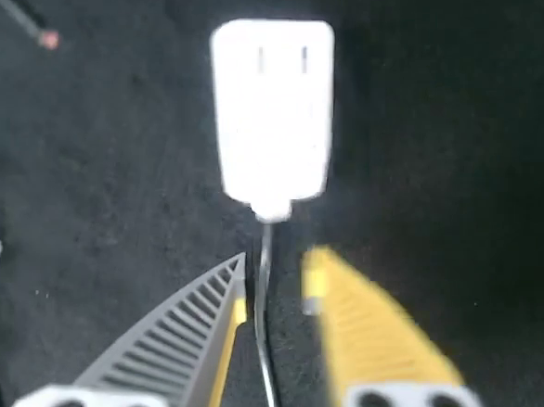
<question>Estimate depth: the black table located at (x=467, y=124). Measure in centimeters.</question>
<answer>About 14.1 centimeters.</answer>
<question>How far into the scene is pixel (x=537, y=126), counting from the camera, in centimeters?</question>
<answer>Its depth is about 14.0 centimeters.</answer>
<question>Would you say pixel (x=238, y=19) or pixel (x=258, y=29) is farther from the camera?</question>
<answer>Pixel (x=238, y=19) lies farther out.</answer>
<question>Let me know the depth of pixel (x=446, y=175). Measure in centimeters.</question>
<answer>It's 14.7 centimeters away.</answer>
<question>Range to pixel (x=190, y=177), in centimeters?</question>
<answer>Looks like 15.1 centimeters.</answer>
<question>How far from the camera would you say pixel (x=166, y=53) is, in centimeters?</question>
<answer>It's roughly 13.6 centimeters from the lens.</answer>
<question>Check: pixel (x=79, y=27) nearer than 7 centimeters to camera?</question>
<answer>No</answer>
